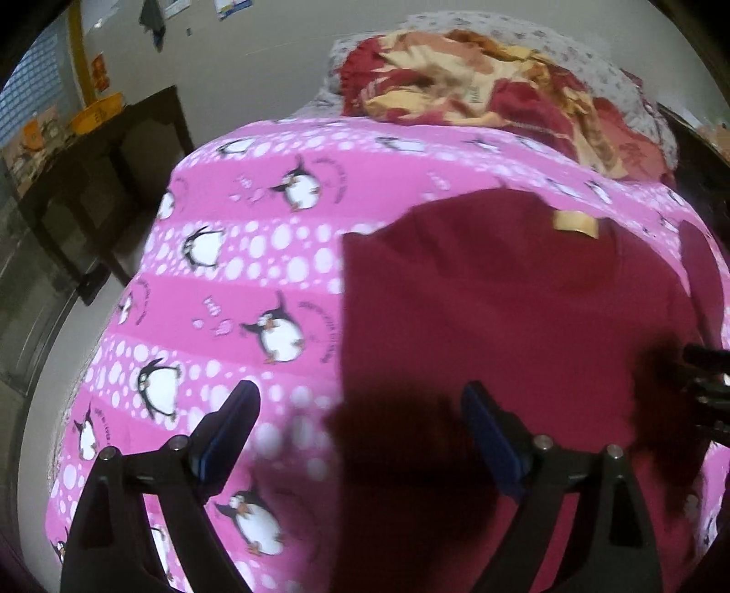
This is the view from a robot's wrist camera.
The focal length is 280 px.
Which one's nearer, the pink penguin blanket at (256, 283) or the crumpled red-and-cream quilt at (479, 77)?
The pink penguin blanket
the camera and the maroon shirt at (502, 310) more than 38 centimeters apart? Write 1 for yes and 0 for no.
0
